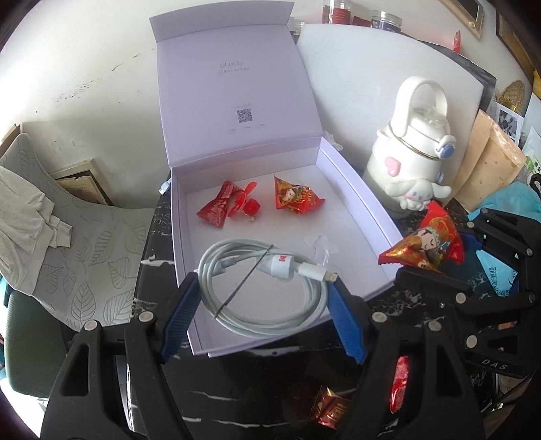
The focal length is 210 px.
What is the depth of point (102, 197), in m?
0.655
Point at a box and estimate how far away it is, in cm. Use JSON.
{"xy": [241, 119], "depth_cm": 25.7}
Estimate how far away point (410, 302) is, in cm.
19.4
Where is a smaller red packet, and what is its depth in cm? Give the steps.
Position in the image: (299, 199)
Opposite edges: (292, 210), (300, 185)
Apparent size = √((300 - 292)² + (210 - 185)²) = 26 px
True size ≈ 3.4 cm
Depth = focal length × true size / apparent size = 210 × 3.4 / 26 = 27.5 cm
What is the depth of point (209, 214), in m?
0.259
